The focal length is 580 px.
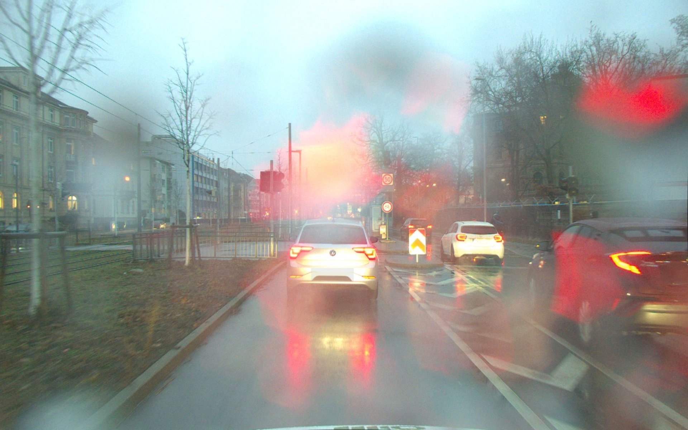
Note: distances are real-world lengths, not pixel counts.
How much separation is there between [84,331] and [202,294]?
2.96 metres

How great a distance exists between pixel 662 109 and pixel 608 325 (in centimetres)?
3026

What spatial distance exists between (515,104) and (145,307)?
42134 millimetres

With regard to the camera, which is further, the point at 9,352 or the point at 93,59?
the point at 93,59

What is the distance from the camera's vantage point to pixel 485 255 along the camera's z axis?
19.6 meters

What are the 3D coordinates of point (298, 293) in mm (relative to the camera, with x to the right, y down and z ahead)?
(-871, 1334, 9842)

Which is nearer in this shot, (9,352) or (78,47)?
(9,352)

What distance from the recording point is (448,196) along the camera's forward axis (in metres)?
18.3

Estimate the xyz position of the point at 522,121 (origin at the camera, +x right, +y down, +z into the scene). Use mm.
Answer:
(16366, -8080, 54645)

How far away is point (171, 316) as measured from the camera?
8186mm

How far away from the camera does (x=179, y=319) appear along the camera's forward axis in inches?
317

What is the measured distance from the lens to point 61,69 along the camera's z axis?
25.7 ft

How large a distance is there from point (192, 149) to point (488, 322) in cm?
1018

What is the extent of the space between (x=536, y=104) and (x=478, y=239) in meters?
29.5

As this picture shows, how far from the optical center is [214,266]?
17.0m

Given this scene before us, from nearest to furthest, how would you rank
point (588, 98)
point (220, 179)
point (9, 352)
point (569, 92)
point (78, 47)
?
point (9, 352) < point (78, 47) < point (220, 179) < point (569, 92) < point (588, 98)

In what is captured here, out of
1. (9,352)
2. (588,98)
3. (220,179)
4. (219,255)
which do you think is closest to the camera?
(9,352)

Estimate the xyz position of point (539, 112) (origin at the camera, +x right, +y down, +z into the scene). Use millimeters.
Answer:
(17193, -8523, 52444)

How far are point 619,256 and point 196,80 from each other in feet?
44.1

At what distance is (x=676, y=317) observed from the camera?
5936mm

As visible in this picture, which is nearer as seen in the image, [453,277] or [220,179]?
[453,277]

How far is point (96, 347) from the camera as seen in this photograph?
21.7 ft

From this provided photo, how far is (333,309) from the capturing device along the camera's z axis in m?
9.81
